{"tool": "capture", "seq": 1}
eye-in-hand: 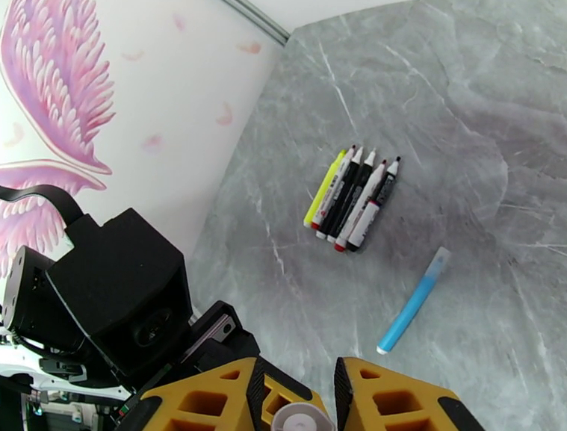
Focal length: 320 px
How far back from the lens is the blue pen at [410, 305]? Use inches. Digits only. 11.9
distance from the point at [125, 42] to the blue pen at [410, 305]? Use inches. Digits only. 27.7
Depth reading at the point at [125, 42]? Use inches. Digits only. 20.9
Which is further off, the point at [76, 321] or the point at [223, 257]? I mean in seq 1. point at [223, 257]
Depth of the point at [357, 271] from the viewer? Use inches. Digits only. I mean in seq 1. 14.9
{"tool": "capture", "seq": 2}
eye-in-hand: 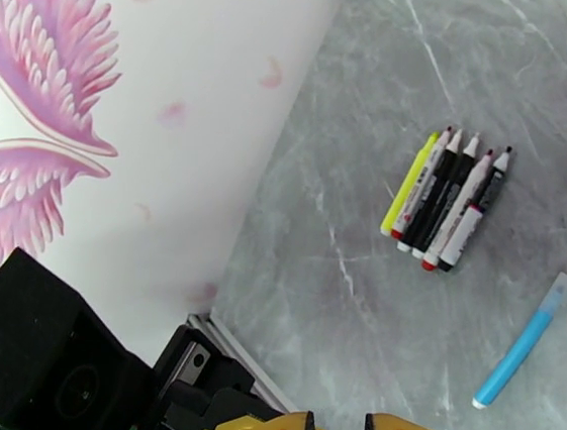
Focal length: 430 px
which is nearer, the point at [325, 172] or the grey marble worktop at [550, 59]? grey marble worktop at [550, 59]
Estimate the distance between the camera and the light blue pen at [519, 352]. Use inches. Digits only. 11.4
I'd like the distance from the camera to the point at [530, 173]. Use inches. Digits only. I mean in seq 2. 13.3
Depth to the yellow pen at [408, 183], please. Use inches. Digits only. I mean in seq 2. 17.1
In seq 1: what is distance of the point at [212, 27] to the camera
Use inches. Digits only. 25.1
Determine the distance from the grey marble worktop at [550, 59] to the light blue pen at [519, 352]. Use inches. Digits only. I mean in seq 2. 11.2
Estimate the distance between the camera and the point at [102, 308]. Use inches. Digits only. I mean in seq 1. 2.9
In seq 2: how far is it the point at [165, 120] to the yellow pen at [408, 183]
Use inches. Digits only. 16.3
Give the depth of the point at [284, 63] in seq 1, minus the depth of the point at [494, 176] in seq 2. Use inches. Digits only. 12.6
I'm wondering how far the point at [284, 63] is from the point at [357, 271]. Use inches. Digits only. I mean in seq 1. 20.4
